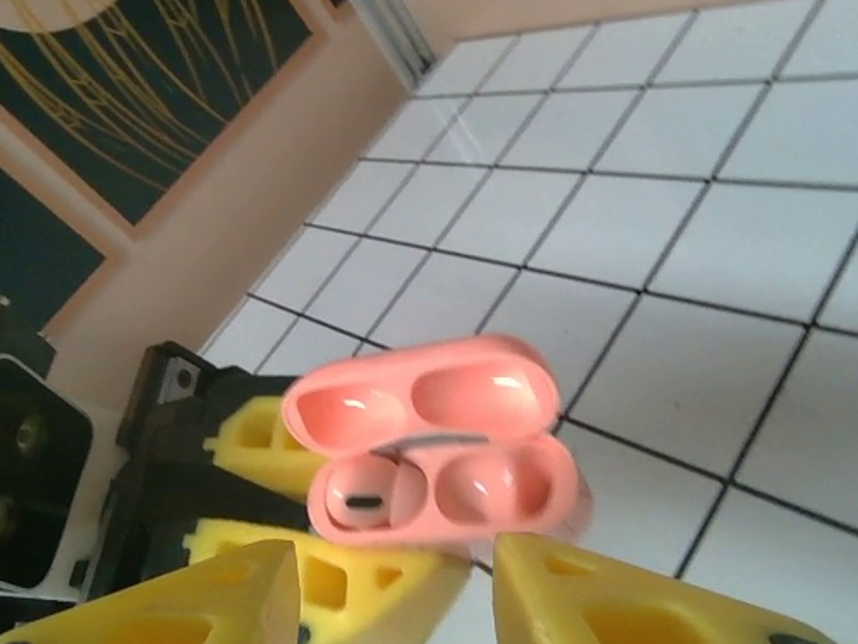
which is farther from the gripper fingertips, the lid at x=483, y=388 or the tile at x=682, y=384?
=> the tile
So in this shot, is the tile right or left of the salmon-pink charging case at x=434, y=435?
=> right
Relative to the salmon-pink charging case at x=434, y=435, is the tile closer to or farther from the camera?
=> farther
